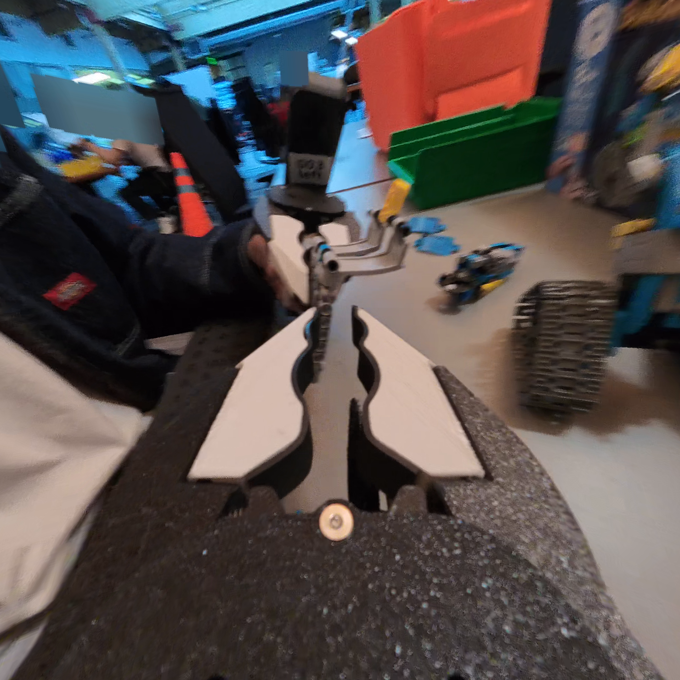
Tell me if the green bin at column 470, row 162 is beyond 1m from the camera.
No.
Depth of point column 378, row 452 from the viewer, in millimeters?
About 69mm.
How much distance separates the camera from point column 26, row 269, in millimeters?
About 269mm.
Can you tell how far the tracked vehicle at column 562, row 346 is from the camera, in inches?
About 7.6in.
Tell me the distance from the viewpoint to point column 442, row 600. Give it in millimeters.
About 43mm.
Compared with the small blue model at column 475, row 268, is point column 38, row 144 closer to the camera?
No.
